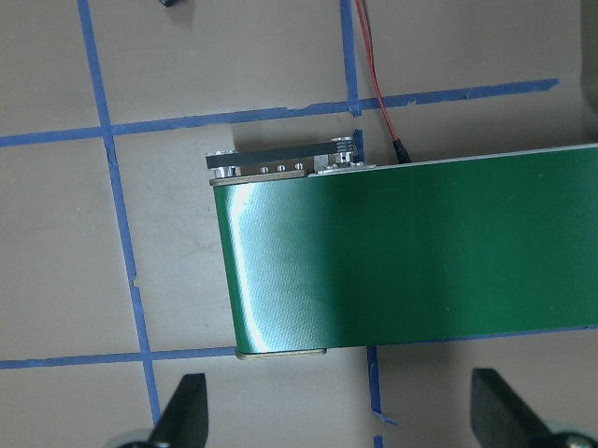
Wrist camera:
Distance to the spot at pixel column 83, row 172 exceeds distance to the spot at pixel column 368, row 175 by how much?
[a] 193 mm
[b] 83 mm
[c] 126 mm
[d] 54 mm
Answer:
[b] 83 mm
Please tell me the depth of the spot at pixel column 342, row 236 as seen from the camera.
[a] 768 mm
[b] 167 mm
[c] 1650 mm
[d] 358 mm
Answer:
[d] 358 mm
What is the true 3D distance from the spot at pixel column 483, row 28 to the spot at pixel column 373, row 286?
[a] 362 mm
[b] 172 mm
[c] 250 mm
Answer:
[c] 250 mm
